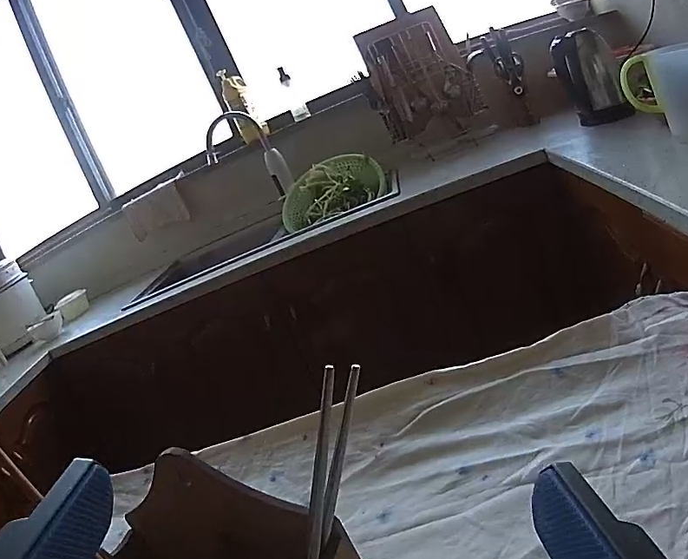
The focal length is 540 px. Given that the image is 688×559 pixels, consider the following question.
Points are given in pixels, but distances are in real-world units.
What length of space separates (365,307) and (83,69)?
60.21 inches

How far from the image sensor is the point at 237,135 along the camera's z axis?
1709 millimetres

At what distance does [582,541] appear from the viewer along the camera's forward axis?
0.085 meters

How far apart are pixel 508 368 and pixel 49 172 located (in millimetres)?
2099

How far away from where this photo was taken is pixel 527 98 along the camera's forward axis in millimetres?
1420

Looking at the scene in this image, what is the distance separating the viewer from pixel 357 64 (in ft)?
5.697

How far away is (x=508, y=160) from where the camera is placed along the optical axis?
44.23 inches

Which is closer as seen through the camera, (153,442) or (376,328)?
(376,328)

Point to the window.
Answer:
(221, 4)

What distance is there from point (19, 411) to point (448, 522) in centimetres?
126.2

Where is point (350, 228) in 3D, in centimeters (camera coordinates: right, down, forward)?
(1.4, -11.4, 119.6)

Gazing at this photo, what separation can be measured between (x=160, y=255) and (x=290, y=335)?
30.77 inches

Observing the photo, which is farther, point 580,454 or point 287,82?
point 287,82

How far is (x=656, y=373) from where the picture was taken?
392 mm

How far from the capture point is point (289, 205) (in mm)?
1497

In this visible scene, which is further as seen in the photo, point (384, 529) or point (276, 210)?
point (276, 210)

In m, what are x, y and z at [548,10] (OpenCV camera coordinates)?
(0.720, -0.945, 1.606)

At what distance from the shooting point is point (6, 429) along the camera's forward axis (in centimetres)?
112.7
